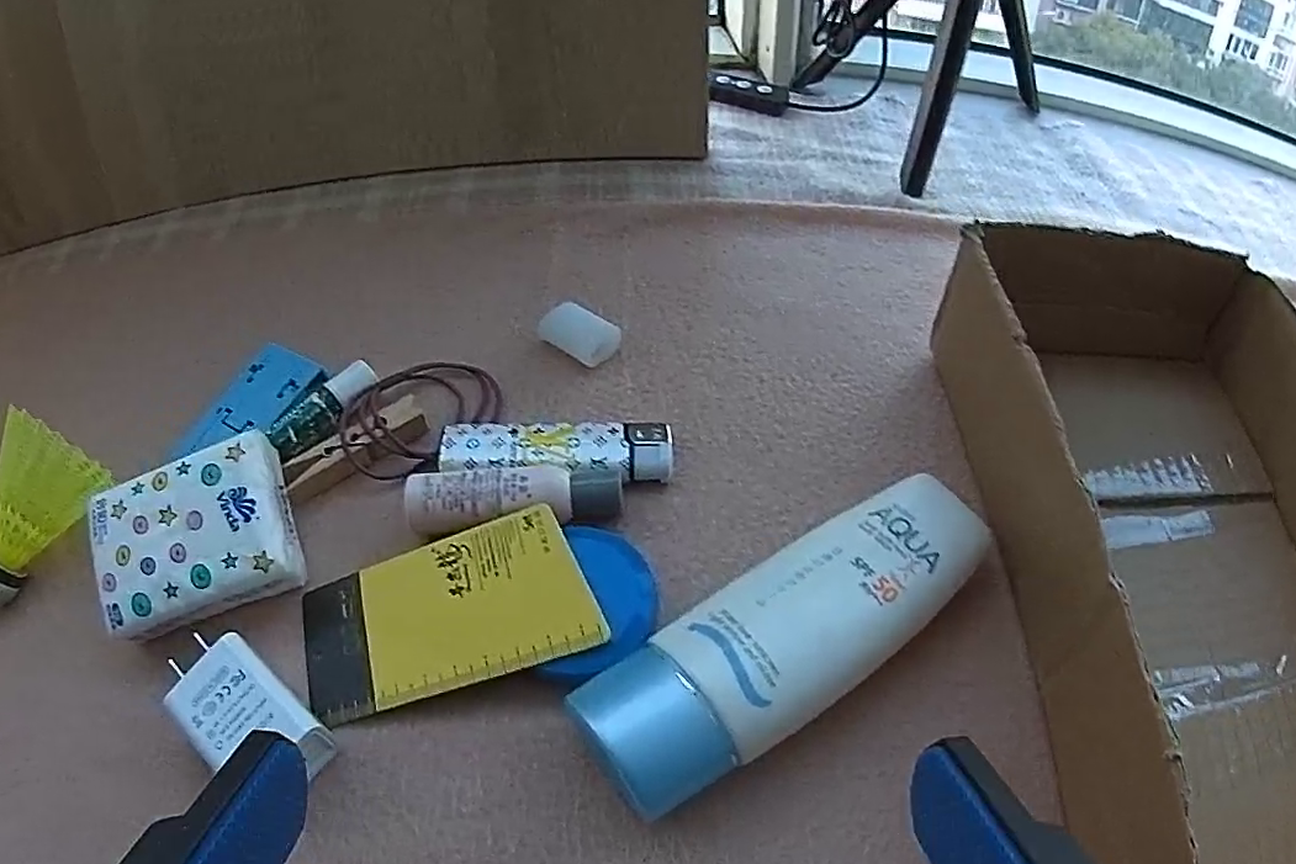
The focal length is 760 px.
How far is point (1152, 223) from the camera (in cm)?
35.6
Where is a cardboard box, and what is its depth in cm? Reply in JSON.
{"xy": [1242, 635], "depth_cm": 21.0}
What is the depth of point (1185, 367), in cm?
27.8
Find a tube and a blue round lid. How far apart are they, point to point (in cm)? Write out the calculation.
Tube: at (783, 640), depth ~ 20.0 cm
Blue round lid: at (612, 562), depth ~ 23.3 cm
Offset in the image plane ~ 5.0 cm
Depth offset = 23.3 - 20.0 = 3.3 cm
Total distance = sqrt(offset in the image plane**2 + depth offset**2) = sqrt(5.0**2 + 3.3**2) = 6.0 cm
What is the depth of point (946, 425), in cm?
27.2
